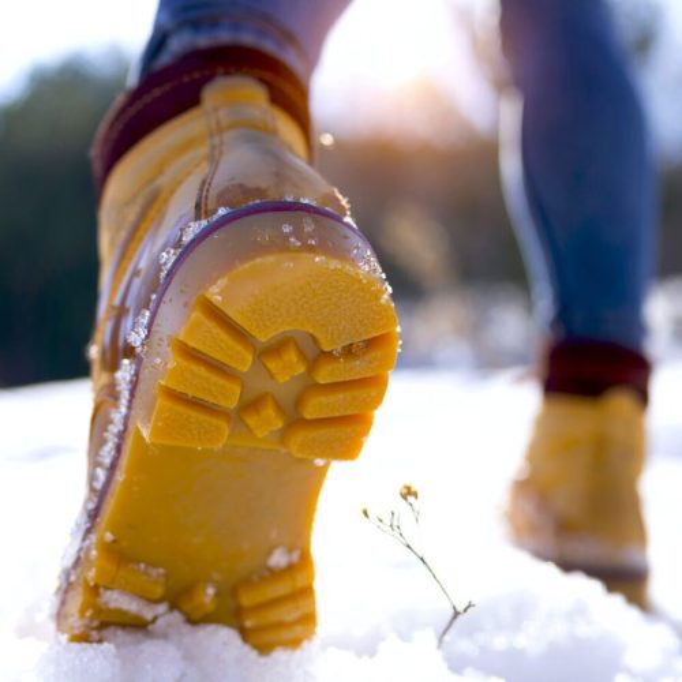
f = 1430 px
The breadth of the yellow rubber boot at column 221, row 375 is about 3.9 in.
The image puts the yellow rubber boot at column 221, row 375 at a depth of 18.2 in.
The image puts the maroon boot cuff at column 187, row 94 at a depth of 22.1 in.
